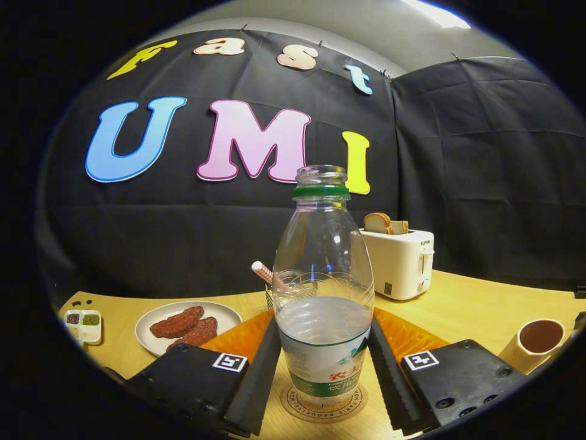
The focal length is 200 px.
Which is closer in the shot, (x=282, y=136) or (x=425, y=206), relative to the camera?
(x=282, y=136)

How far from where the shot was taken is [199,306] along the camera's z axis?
0.341 meters

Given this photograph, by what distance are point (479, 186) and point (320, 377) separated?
3.362 feet

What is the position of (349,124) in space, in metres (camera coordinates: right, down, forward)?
(0.220, -0.469, 0.734)

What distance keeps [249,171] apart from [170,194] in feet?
0.748

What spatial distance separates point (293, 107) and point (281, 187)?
34.7 centimetres

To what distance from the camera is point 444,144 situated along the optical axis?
0.743 metres

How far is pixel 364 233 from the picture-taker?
448 mm

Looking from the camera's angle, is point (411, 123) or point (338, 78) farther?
point (411, 123)

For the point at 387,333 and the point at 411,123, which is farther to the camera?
the point at 411,123

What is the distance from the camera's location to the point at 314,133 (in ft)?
2.109

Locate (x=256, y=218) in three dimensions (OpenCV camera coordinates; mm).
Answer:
(-100, -5, 542)

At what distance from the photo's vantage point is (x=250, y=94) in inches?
20.70

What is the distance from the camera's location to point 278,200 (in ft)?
1.887

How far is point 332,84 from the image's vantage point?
2.293 ft

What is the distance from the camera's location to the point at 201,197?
472 millimetres

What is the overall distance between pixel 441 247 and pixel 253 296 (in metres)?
0.890

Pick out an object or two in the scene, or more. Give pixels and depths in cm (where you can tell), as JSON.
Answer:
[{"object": "wooden table", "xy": [467, 311], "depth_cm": 23.4}, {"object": "round printed coaster", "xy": [325, 417]}, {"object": "tan cup", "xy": [536, 343]}]
